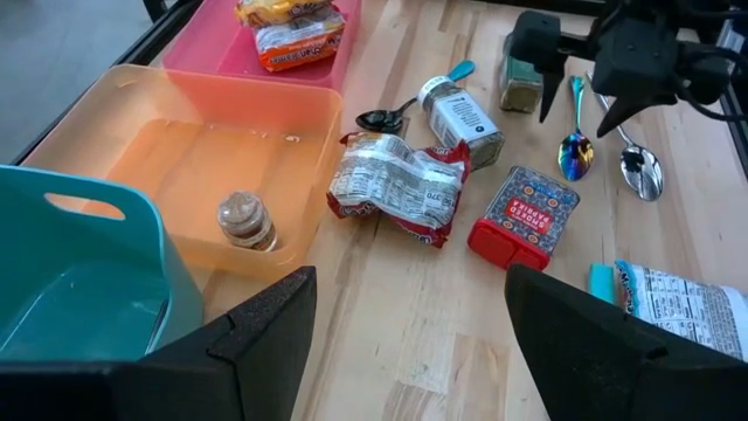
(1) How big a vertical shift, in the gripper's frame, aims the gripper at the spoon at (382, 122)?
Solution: up 0.3 in
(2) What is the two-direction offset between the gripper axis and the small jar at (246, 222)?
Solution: left 4.6 in, down 2.2 in
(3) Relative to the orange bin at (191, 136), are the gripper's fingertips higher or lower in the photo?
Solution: lower
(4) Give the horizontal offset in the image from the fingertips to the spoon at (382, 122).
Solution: left 0.2 in
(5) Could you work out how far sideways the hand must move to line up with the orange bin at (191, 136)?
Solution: left 8.8 in
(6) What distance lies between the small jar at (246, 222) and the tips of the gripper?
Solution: roughly 9.0 in
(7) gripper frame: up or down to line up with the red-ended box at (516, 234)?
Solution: down
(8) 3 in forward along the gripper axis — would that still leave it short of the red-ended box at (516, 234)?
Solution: yes
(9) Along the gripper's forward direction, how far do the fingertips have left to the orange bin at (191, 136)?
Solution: roughly 13.3 in
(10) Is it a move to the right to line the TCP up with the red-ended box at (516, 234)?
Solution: yes
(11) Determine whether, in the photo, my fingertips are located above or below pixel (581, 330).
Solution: above
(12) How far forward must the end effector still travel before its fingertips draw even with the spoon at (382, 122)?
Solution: roughly 13.3 in
